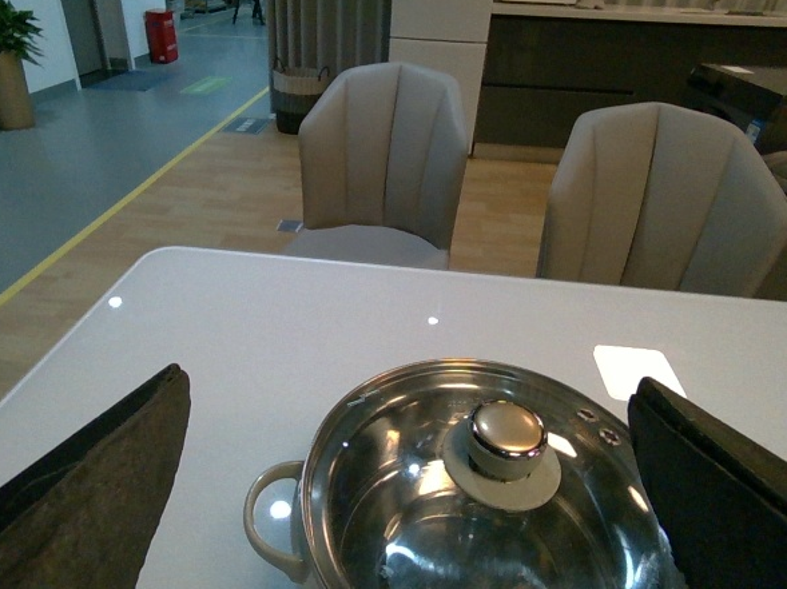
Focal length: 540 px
Q1. How do I reposition the tool tip sideways and up or down so it's aimed at the pot located at column 453, row 472?
A. 0.05 m left, 0.18 m down B. 0.05 m left, 0.18 m up C. 0.05 m right, 0.18 m down D. 0.05 m right, 0.18 m up
A1. C

Q2. Does the TCP fall short of the pot located at column 453, row 472 after 0.06 m along its heading?
A. Yes B. No
A2. A

